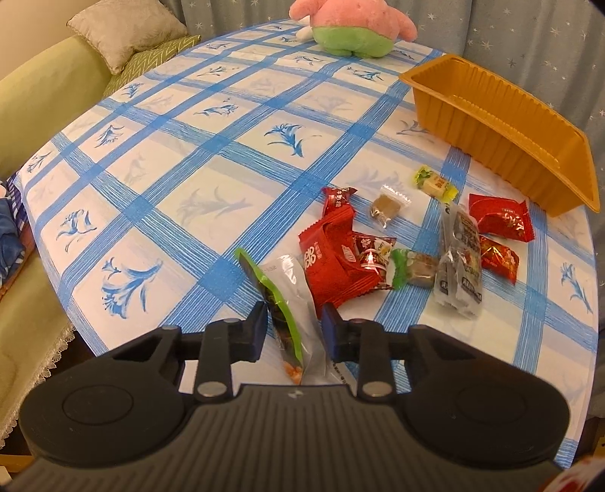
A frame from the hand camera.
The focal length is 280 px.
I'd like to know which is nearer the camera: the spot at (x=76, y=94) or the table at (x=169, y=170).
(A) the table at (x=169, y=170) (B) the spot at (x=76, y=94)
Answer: A
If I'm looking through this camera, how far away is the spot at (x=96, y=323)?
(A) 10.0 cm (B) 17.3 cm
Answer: B
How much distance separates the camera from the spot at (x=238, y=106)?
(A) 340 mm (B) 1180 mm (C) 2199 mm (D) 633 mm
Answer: A
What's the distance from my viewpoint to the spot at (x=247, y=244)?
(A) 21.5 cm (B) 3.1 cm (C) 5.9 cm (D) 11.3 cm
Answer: A
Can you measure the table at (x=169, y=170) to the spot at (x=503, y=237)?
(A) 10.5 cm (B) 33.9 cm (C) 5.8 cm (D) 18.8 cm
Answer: B
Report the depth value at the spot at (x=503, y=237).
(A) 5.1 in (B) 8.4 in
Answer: B
